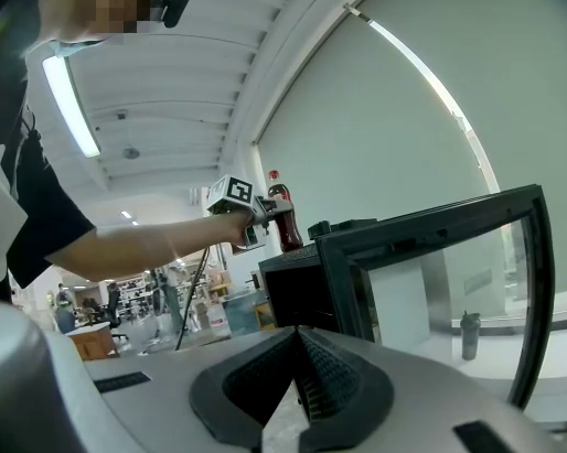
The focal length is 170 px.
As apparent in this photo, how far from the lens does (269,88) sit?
4.866ft

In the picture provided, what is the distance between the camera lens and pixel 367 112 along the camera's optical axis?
840 millimetres

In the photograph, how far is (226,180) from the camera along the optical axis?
349 mm

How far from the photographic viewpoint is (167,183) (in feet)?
8.428

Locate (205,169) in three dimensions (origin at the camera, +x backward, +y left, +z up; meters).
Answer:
(-2.905, 1.426, 1.059)

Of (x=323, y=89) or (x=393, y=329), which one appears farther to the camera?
(x=323, y=89)

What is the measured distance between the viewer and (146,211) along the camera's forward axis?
4510 millimetres

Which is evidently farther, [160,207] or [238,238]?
[160,207]

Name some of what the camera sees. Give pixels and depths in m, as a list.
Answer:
- fridge [300, 283]: 0.497 m

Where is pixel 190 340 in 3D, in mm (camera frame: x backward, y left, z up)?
(-2099, 1489, -1717)

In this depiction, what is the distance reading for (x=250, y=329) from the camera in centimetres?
145.9

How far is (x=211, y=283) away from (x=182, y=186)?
7.626ft

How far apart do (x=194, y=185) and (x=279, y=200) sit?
2.913 metres

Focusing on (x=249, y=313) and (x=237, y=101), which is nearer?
(x=249, y=313)

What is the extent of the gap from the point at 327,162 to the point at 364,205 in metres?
0.451

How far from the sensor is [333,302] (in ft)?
0.465

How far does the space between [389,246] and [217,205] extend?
326 mm

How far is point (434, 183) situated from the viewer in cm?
60.1
